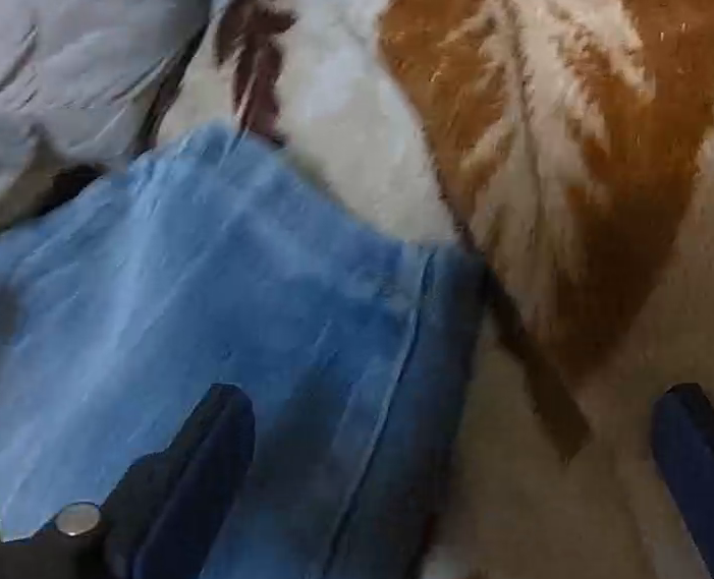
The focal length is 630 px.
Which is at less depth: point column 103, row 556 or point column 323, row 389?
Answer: point column 103, row 556
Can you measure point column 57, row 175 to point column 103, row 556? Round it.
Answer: about 20 centimetres
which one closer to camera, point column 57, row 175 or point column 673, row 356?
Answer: point column 673, row 356
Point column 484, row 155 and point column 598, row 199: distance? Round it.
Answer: about 3 centimetres
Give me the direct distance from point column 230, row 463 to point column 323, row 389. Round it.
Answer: about 3 centimetres
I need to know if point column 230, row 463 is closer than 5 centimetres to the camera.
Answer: no
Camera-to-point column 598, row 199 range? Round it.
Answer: about 10 centimetres
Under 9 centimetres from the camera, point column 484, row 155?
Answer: no
